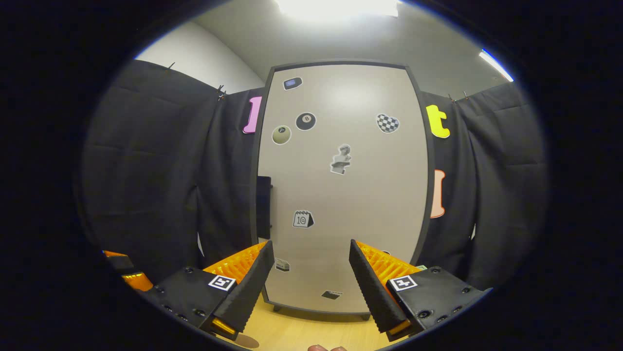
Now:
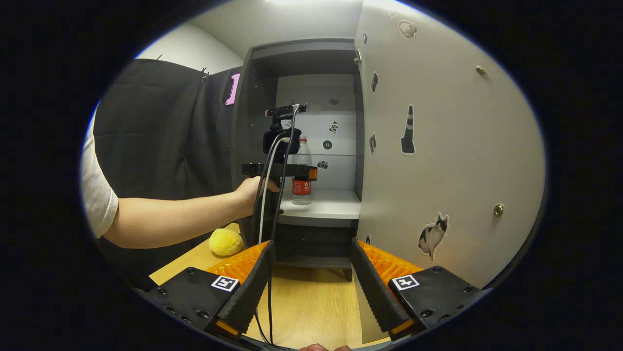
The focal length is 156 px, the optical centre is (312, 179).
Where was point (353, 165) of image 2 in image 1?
hidden
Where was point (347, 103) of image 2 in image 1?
hidden
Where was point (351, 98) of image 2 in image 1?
hidden
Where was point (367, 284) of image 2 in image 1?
on the gripper
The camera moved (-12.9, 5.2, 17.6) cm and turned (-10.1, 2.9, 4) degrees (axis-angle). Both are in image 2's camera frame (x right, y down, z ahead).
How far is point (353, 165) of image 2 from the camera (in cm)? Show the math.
In image 1: hidden, so can't triangulate
Depth by eye ~ 62.9 cm
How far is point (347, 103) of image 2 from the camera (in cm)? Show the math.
In image 1: hidden, so can't triangulate
Depth by eye ~ 58.4 cm
